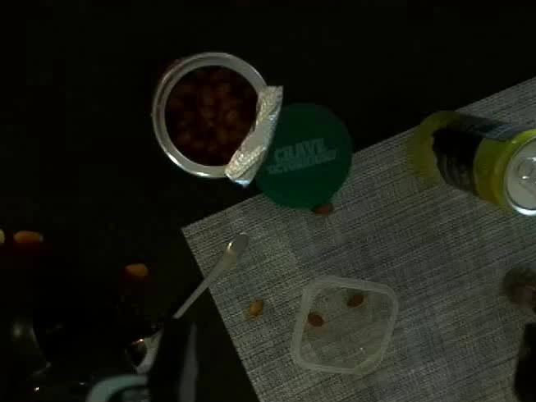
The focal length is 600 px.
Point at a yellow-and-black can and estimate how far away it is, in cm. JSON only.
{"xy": [487, 162], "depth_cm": 39.9}
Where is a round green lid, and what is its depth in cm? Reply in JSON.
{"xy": [306, 153], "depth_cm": 48.9}
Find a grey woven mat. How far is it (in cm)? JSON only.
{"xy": [450, 317], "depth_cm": 58.1}
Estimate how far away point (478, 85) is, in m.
0.506
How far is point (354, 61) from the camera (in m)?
0.483
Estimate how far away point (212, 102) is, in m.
0.436
